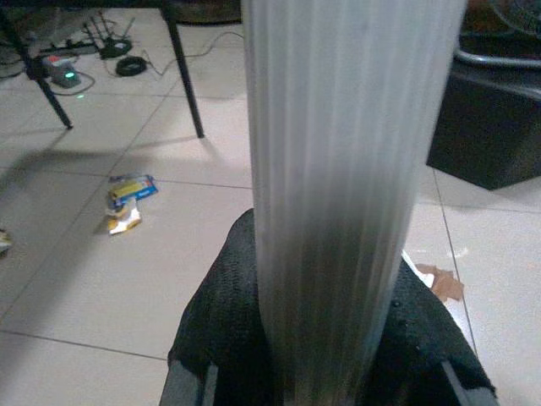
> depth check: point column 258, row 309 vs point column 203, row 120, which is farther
Point column 203, row 120
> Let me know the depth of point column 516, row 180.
Around 1013 millimetres
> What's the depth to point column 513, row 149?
Around 904 millimetres
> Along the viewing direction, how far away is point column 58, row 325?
Around 798 millimetres
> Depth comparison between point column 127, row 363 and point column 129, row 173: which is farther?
Point column 129, row 173
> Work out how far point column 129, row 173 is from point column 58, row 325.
Around 514 millimetres
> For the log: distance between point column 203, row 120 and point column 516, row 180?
Around 1082 millimetres
